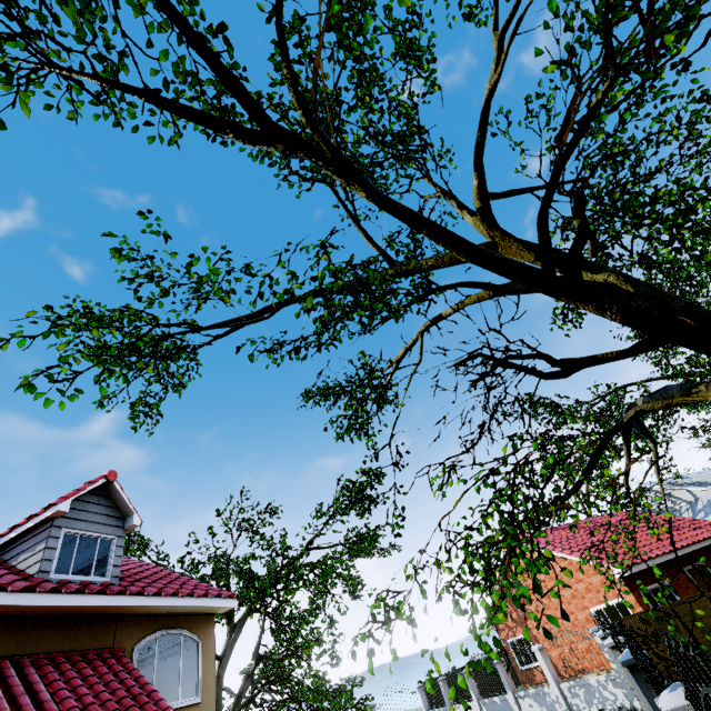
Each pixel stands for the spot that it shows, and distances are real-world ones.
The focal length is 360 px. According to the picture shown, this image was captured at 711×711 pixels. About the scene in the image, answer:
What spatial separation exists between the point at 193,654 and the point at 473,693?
17879mm

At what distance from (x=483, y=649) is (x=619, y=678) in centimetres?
1500

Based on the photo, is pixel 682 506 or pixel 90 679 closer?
pixel 90 679

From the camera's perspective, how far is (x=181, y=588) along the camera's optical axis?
1038 centimetres

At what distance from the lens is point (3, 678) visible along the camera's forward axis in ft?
20.9

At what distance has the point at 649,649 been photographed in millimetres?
12328

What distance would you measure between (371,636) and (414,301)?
5.06m

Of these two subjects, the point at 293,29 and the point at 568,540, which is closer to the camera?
the point at 293,29

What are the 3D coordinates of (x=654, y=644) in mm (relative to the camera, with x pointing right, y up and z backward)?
(10258, -9915, -12180)

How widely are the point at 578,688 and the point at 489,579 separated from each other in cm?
1651

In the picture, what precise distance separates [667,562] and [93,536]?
927 inches

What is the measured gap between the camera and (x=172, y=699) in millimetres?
8984

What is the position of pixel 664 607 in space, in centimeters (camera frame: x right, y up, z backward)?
(1033, -840, -1187)

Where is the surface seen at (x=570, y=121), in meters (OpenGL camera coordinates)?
(2.39, 2.60, -3.95)

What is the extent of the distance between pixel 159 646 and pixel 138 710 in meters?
2.89

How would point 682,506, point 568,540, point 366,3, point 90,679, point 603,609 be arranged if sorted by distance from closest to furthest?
point 366,3 < point 90,679 < point 603,609 < point 568,540 < point 682,506

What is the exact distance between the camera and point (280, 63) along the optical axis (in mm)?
5633

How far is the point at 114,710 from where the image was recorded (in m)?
6.58

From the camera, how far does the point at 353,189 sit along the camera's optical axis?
383cm

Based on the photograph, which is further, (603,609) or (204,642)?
(603,609)

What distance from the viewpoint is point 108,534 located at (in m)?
9.61

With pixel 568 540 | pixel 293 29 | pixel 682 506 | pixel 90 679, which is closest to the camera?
pixel 293 29

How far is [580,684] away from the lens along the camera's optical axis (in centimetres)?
1432
